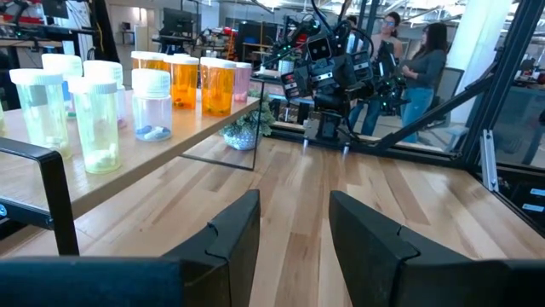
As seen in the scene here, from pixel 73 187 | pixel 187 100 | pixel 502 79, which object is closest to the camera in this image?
pixel 73 187

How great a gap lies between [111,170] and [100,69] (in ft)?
0.396

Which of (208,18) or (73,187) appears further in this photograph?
(208,18)

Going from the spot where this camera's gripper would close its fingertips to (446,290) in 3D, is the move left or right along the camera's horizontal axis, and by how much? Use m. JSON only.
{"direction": "right", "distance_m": 0.019}

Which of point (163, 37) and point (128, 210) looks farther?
point (163, 37)

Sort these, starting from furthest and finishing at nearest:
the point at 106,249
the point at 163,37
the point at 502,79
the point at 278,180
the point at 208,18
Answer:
1. the point at 163,37
2. the point at 208,18
3. the point at 502,79
4. the point at 278,180
5. the point at 106,249

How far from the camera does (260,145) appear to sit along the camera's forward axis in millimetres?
708

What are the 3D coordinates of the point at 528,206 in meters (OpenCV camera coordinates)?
(0.637, 0.127, 0.685)

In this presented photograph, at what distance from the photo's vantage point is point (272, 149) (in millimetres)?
691

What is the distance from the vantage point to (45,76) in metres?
0.180

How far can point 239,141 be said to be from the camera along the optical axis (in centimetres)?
63.4

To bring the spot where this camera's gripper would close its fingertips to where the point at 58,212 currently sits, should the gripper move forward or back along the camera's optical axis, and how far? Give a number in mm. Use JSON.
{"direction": "forward", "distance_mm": 45}

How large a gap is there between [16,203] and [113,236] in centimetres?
20.1

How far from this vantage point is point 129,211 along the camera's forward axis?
394mm

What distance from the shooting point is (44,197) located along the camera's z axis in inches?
6.36

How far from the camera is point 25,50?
314.1 cm

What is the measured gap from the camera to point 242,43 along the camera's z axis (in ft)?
16.693

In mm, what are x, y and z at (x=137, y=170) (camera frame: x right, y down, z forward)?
(-105, 11, 211)

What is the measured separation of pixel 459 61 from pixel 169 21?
4962 millimetres

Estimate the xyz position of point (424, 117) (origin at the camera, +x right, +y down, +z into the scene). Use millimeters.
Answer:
(372, -96, 679)

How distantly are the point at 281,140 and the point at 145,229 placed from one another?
467 millimetres

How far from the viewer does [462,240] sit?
16.54 inches

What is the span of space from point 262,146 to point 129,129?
43.7 centimetres

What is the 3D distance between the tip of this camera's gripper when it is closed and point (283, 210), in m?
0.339

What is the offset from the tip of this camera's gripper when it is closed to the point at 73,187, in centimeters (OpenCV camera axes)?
(-13.7, 0.1, 6.3)

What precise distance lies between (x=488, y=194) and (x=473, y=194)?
0.045 meters

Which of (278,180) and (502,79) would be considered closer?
(278,180)
